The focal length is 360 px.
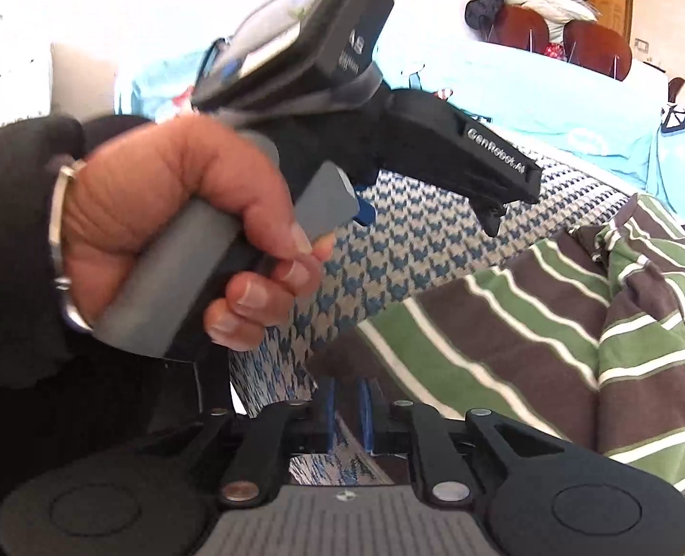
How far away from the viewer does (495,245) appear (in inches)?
11.48

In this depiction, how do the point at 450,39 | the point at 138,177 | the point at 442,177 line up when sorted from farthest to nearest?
the point at 450,39
the point at 442,177
the point at 138,177

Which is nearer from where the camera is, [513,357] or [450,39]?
[513,357]

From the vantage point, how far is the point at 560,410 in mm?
151

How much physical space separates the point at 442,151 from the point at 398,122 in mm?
21

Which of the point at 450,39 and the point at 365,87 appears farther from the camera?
the point at 450,39

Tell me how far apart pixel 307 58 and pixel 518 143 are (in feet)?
1.799

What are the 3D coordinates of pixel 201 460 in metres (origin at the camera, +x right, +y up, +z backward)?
(-0.029, -0.037, -0.062)

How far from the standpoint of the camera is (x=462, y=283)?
0.231 metres

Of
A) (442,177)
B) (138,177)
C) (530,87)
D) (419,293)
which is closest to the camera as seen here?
(138,177)

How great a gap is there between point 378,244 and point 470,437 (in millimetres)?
220

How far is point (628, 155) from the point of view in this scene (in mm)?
397

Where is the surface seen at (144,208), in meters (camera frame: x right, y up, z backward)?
(-0.057, 0.021, -0.091)

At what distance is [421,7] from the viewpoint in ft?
4.146

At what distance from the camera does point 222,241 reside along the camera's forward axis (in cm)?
10.7

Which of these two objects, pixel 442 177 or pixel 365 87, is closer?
pixel 365 87

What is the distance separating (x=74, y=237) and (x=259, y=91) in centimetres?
7.4

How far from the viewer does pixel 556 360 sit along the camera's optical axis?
17.7cm

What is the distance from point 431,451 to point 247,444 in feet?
0.129

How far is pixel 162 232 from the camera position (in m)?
0.100

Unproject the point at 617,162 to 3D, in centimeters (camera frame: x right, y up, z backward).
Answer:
(42.6, 19.0, -41.4)

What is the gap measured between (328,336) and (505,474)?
165mm

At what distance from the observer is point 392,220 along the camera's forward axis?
0.316m
